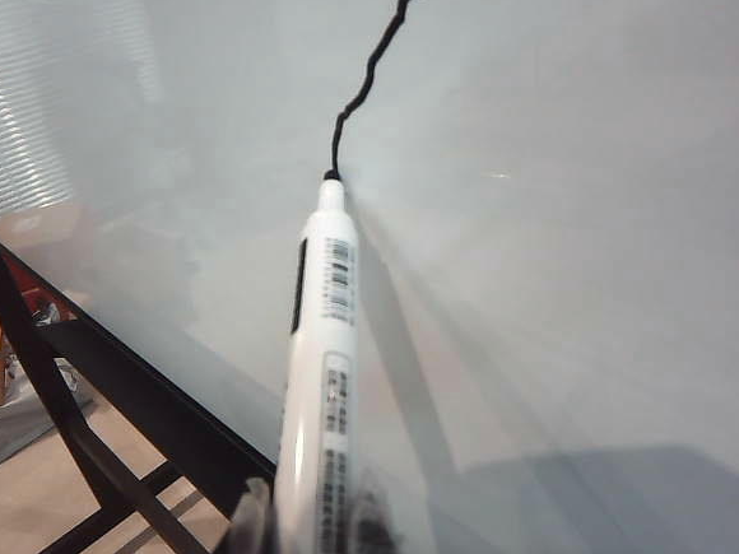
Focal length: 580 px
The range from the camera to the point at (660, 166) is 11 cm.
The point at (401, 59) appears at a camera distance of 14 cm.
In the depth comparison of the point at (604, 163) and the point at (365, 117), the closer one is the point at (604, 163).
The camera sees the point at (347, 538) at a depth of 9 cm.
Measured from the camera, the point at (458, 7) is 12 cm away.
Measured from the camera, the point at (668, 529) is 15 cm away.
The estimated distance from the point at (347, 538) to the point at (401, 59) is 10 cm.
